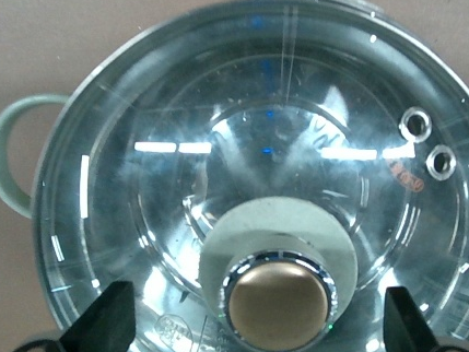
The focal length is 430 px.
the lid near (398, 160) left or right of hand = Right.
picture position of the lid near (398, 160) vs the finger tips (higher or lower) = Higher.
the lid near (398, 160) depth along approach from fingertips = 70mm.
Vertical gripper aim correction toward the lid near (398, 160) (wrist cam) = Up.
